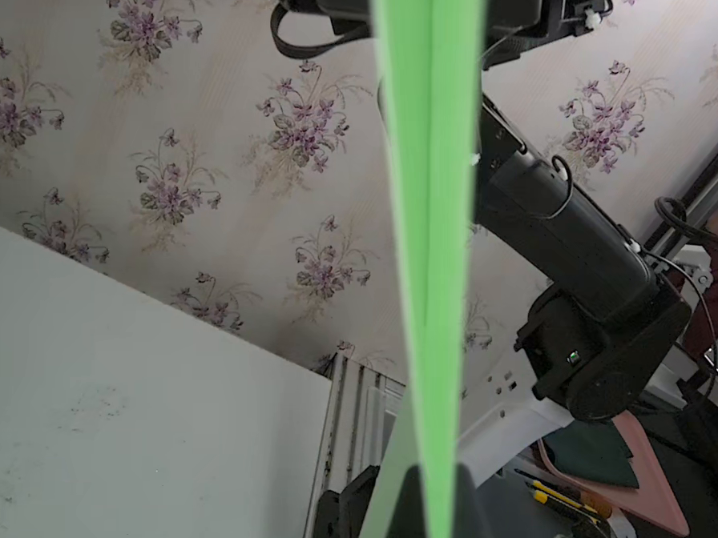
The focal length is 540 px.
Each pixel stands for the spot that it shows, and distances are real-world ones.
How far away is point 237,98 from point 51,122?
0.240m

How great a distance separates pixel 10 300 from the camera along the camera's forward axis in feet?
2.256

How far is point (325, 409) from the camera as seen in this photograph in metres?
0.800

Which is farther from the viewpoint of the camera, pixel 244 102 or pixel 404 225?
pixel 244 102

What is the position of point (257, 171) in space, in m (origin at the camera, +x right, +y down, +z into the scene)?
(-0.133, -0.127, 0.751)

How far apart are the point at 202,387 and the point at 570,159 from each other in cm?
54.6

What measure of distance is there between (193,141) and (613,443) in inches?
36.71

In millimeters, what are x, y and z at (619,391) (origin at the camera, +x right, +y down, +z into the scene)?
(212, 93, 428)

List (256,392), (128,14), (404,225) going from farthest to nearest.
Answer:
(256,392)
(128,14)
(404,225)

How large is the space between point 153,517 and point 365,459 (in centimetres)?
26.6

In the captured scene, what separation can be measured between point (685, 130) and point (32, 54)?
0.832 meters

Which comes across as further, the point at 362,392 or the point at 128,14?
the point at 362,392

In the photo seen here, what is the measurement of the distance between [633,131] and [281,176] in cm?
47.8

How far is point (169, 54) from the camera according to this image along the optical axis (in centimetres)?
68.0

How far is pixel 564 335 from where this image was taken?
440mm

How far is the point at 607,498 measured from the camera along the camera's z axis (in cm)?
93.2

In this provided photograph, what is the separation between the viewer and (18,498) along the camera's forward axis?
55.9cm

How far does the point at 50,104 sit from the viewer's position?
0.729 metres

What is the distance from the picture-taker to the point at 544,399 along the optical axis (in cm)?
46.0

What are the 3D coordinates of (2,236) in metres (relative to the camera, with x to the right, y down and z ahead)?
(-0.431, -0.045, 0.741)

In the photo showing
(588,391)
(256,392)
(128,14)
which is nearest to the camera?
(588,391)

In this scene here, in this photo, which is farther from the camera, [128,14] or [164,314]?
[164,314]

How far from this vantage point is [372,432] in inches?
31.82
